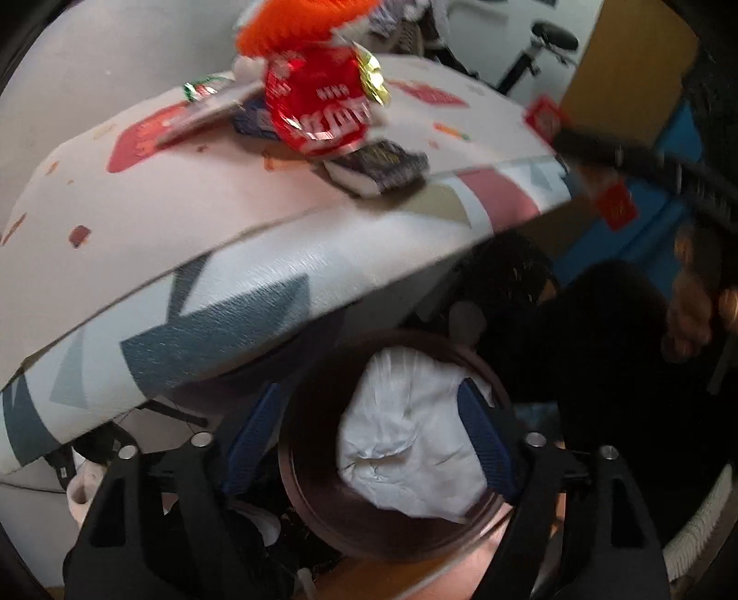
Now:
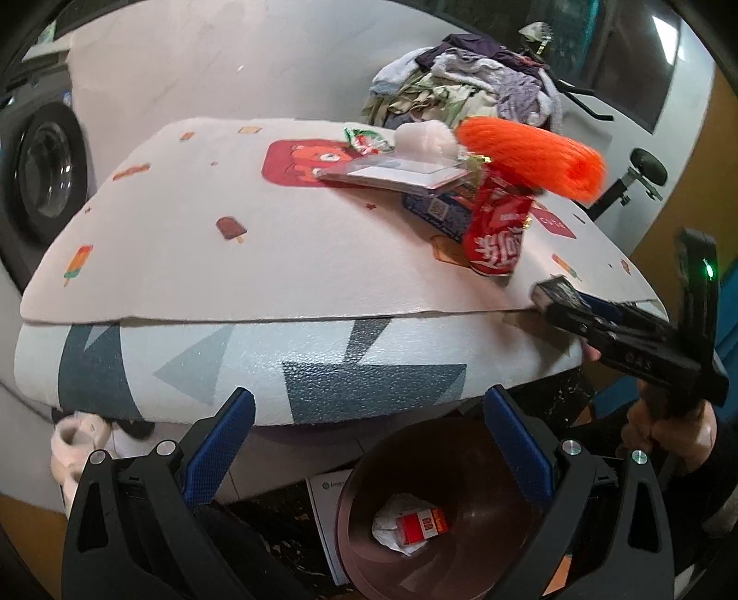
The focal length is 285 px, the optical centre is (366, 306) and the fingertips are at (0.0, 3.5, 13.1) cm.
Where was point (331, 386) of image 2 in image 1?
[162, 349]
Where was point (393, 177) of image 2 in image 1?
[208, 110]
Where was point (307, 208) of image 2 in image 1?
[143, 180]
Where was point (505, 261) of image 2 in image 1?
[339, 135]
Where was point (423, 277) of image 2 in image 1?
[247, 196]
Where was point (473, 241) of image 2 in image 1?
[284, 129]
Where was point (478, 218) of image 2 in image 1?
[273, 104]
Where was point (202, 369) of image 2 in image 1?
[73, 378]
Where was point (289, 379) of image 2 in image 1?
[128, 357]
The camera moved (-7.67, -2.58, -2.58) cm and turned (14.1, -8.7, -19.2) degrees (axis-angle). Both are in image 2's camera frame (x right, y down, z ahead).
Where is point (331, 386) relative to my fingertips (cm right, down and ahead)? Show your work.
Match in image 1: (162, 349)
Lens distortion: too large to triangulate
Depth ≈ 15.8 cm
Right of the camera = (x − centre x) × depth ÷ focal length = (331 − 366) × 15.8 ÷ 285 = -1.9 cm
Down from the camera = (y − centre y) × depth ÷ focal length = (386 − 306) × 15.8 ÷ 285 = 4.4 cm
From the fingertips = (right, down, depth) − fingertips = (-1.9, 4.4, 15.8) − (0.0, 3.5, 13.1) = (-1.9, 0.9, 2.7) cm
If I closed now, would that point be between the fingertips? no
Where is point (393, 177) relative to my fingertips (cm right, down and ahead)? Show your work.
Match in image 1: (208, 110)
Lens distortion: too large to triangulate
Depth ≈ 25.1 cm
Right of the camera ≈ 2.5 cm
Down from the camera ≈ -12.3 cm
From the fingertips = (right, down, depth) − fingertips = (2.5, -12.3, 25.1) − (0.0, 3.5, 13.1) = (2.5, -15.8, 12.0) cm
If I closed now, would that point be between the fingertips? no
